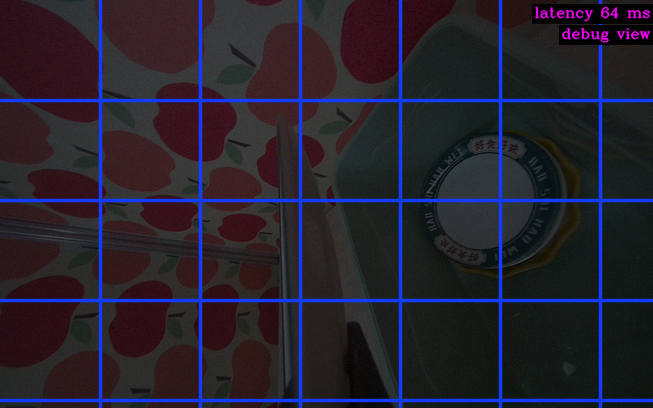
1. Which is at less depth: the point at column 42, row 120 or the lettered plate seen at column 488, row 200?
lettered plate seen at column 488, row 200
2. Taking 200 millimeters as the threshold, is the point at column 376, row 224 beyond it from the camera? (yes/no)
yes
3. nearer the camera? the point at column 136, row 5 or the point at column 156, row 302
point at column 136, row 5
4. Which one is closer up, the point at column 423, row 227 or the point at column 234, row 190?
point at column 423, row 227
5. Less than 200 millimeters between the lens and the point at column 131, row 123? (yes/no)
no
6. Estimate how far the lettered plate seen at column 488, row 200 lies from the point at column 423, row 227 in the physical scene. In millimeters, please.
100
